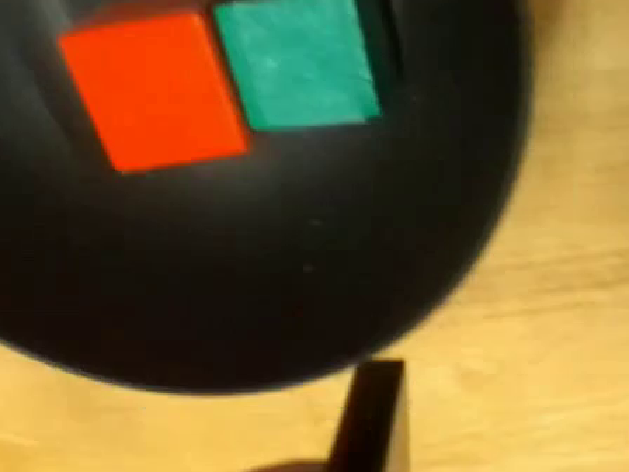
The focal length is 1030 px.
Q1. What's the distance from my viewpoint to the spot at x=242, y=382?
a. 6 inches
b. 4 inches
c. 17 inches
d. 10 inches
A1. d.

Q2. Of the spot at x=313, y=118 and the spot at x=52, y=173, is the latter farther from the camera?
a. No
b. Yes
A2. b.

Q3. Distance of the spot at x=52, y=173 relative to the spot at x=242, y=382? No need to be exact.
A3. 3 inches.

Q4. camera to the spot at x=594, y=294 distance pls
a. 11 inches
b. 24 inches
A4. a.

